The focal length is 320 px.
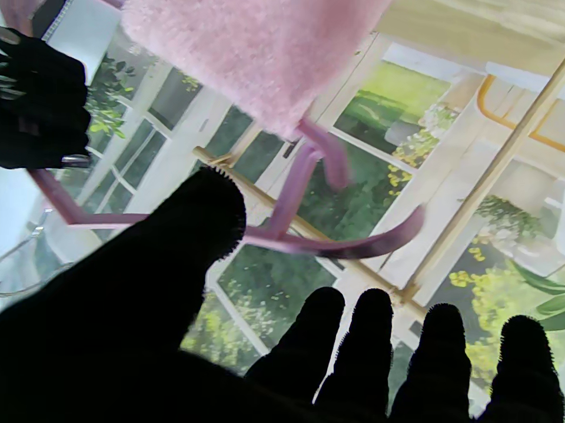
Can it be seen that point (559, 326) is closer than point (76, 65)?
No

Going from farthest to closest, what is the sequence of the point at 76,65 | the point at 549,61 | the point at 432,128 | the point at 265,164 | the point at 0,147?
the point at 265,164 → the point at 432,128 → the point at 549,61 → the point at 76,65 → the point at 0,147

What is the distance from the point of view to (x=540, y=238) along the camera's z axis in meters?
0.420

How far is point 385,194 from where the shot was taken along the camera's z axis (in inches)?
21.78

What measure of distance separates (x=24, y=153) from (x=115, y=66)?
0.993 meters

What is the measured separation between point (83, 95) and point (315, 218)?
42.9 centimetres

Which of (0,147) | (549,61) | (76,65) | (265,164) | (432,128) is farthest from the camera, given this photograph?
(265,164)

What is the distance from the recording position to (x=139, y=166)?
965 millimetres

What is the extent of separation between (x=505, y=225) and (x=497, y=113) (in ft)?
0.636

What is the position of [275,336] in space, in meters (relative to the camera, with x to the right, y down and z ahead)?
(-0.010, 0.226, 0.583)

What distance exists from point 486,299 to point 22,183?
1333 millimetres

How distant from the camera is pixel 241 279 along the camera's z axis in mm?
669

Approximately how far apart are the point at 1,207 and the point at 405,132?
4.124 ft

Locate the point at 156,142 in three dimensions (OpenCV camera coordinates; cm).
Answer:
(-35.4, -19.6, 95.6)

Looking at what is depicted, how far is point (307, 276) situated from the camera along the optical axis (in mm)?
586

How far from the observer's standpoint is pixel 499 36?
402 mm

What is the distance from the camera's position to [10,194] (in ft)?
3.668

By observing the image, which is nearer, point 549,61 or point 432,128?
point 549,61

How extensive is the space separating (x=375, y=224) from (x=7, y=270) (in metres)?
1.272

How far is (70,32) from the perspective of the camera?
38.83 inches

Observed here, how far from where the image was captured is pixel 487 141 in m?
0.492

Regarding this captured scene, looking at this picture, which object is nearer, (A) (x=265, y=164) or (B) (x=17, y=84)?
(B) (x=17, y=84)

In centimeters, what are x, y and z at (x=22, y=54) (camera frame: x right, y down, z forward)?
(-18.3, -11.1, 24.7)
